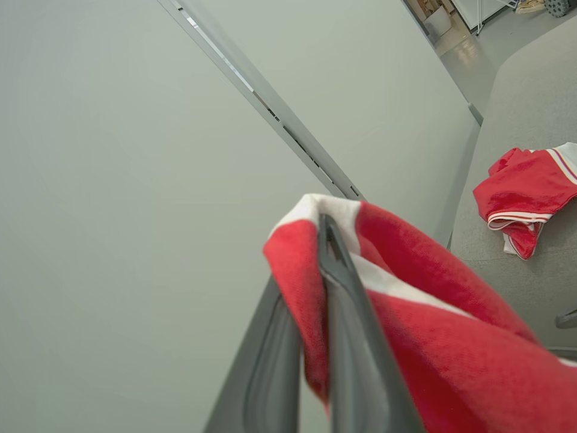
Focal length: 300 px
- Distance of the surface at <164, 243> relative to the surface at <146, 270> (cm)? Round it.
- 5 cm
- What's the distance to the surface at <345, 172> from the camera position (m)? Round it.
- 0.73 m
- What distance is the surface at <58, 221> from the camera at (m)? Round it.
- 0.40 m
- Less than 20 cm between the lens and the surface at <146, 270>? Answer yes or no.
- no
